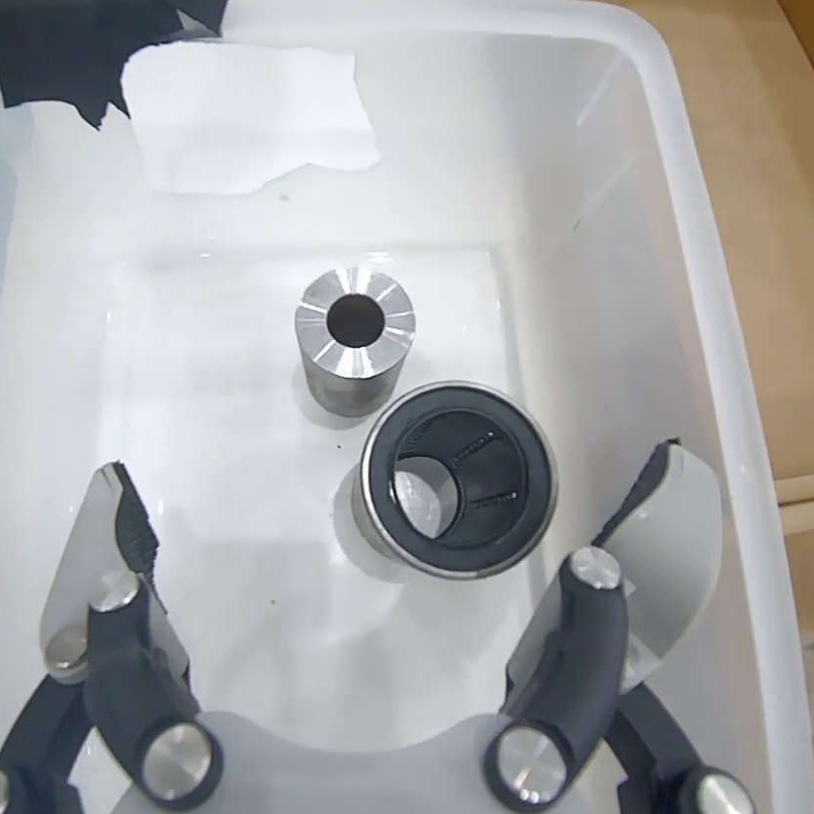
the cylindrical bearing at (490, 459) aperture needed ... 0.051 m
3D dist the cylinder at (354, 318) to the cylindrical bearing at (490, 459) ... 0.061 m
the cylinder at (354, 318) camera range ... 0.149 m
